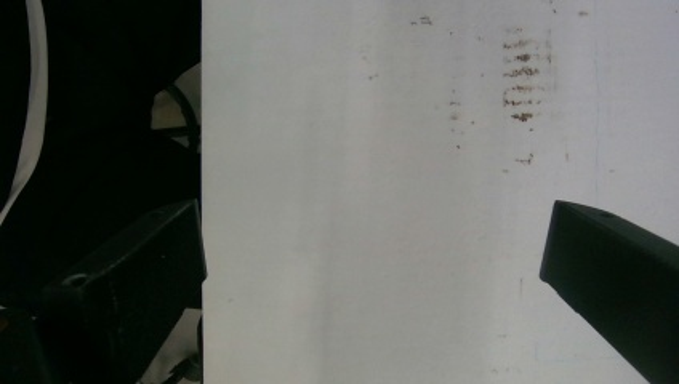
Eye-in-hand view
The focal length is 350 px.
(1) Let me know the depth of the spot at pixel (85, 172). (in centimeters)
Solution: Around 32.0 cm
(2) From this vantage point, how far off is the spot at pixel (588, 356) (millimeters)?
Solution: Around 270 mm
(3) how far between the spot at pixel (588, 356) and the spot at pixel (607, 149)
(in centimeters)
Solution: Around 16.2 cm
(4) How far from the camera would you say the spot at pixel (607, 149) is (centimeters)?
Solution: Around 27.0 cm
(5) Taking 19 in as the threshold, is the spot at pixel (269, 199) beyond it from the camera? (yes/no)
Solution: No
